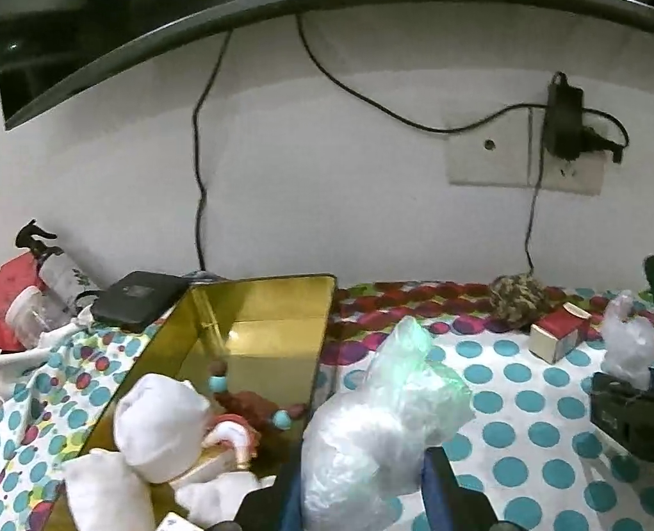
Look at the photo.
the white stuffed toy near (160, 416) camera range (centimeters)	20.0
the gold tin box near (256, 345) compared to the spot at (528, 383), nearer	spot at (528, 383)
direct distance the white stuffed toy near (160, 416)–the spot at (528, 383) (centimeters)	27.5
